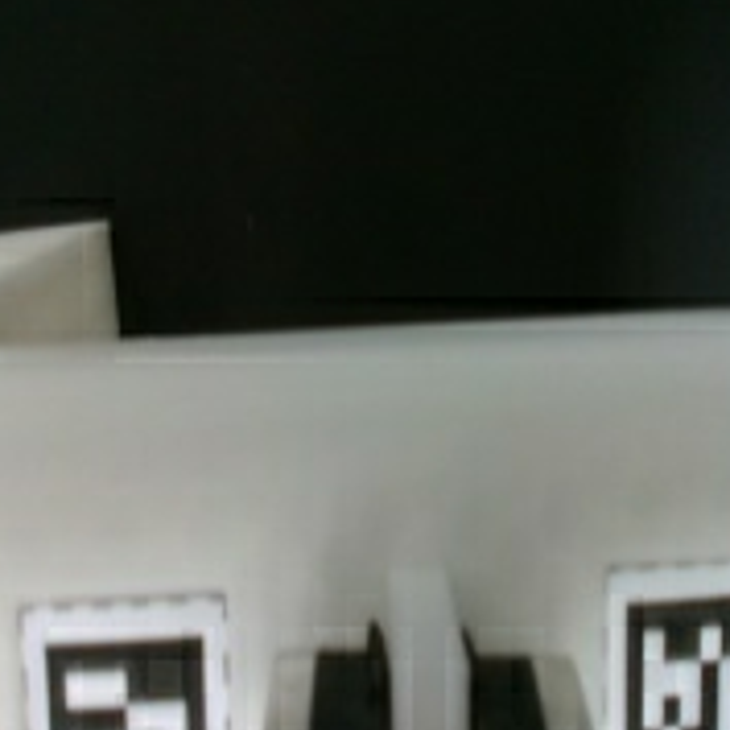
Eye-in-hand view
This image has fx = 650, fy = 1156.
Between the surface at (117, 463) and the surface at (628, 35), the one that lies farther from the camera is the surface at (628, 35).
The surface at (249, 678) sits 3.2 in from the camera.
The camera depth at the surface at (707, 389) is 3.1 in.
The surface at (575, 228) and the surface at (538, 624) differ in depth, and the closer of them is the surface at (538, 624).
